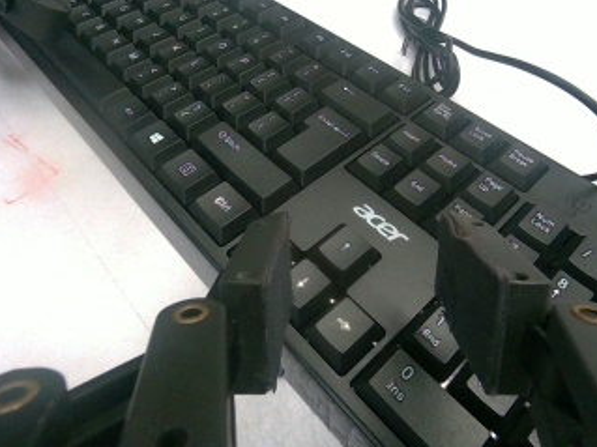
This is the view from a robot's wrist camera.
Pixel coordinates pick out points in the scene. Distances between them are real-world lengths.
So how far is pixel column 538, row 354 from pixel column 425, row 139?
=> around 0.110 m
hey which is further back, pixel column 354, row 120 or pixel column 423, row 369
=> pixel column 354, row 120
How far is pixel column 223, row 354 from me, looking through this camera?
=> around 0.061 m
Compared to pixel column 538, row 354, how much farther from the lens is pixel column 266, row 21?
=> around 0.155 m
